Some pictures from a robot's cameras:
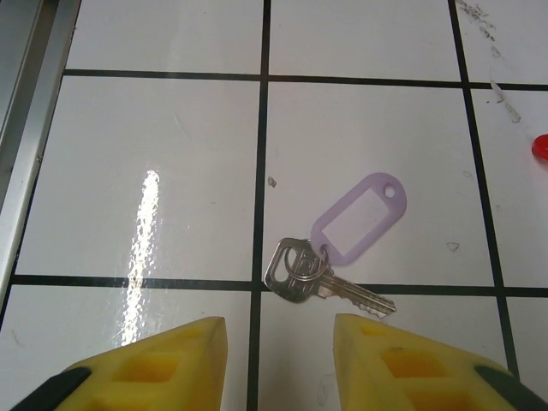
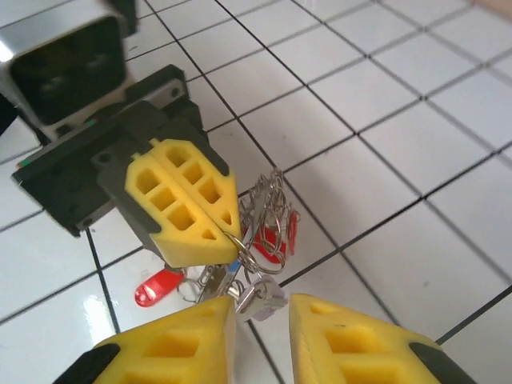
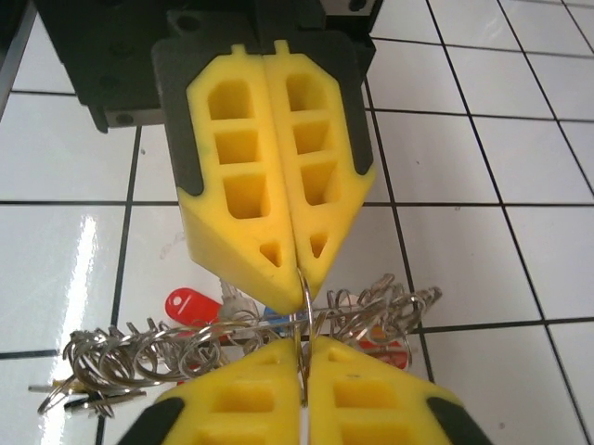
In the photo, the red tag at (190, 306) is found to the left of the gripper.
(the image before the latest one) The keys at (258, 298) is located six centimetres from the end effector's fingertips.
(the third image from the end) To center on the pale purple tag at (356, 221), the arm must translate right.
